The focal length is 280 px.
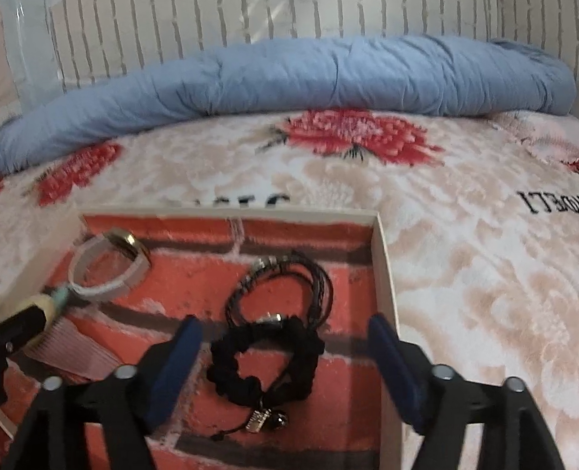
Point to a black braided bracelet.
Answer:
(266, 365)

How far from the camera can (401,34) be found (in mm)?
756

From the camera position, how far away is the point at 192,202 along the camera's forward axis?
0.970 ft

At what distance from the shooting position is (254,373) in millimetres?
155

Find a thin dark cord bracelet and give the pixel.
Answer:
(282, 288)

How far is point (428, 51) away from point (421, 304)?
0.629m

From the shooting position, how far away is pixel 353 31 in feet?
2.508

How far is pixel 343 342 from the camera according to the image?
6.66 inches

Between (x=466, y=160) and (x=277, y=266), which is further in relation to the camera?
(x=466, y=160)

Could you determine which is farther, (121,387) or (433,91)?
(433,91)

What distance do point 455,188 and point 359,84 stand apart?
12.83 inches

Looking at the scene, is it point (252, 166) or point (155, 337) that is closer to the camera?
point (155, 337)

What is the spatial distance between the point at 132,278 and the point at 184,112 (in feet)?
1.539

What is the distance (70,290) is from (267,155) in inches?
11.59

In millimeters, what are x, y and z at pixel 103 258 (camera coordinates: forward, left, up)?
(236, 190, -23)

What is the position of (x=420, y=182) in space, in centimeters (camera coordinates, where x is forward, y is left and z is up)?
(29.9, -15.5, 6.2)

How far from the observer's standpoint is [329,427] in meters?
0.127

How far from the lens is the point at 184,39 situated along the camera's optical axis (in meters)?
0.754

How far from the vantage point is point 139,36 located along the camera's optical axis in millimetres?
714
